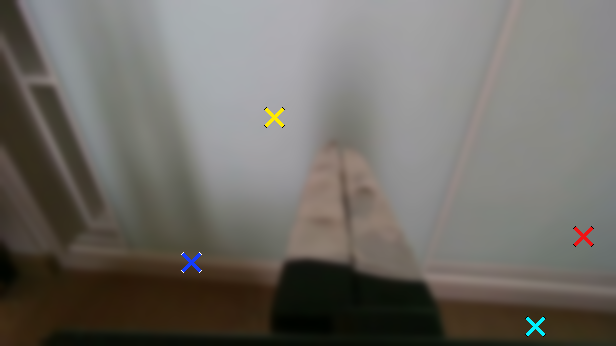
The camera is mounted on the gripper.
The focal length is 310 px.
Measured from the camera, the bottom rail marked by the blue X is 822 mm away.
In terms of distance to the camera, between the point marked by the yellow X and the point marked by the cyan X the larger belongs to the point marked by the cyan X.
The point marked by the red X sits 665 mm from the camera.
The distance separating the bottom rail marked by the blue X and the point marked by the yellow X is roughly 475 mm.
